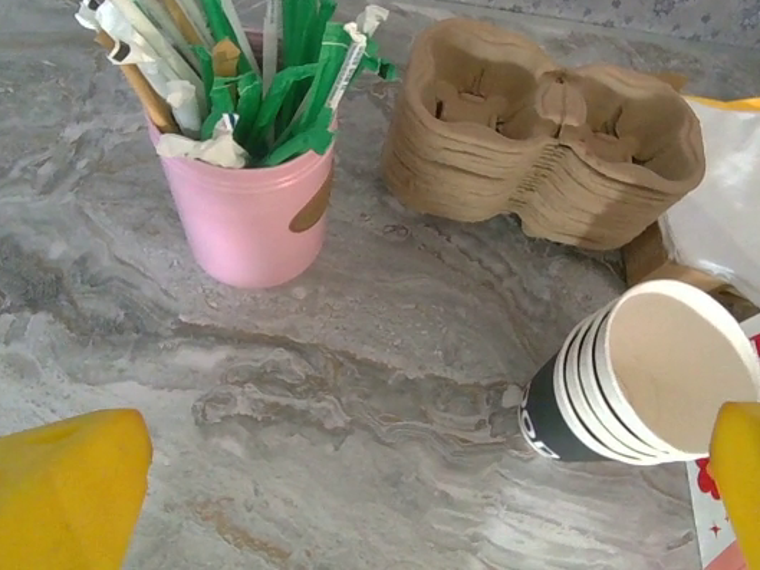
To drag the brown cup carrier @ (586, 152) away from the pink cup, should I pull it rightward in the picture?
yes
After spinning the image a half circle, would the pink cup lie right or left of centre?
right
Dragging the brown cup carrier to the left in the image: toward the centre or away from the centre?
toward the centre
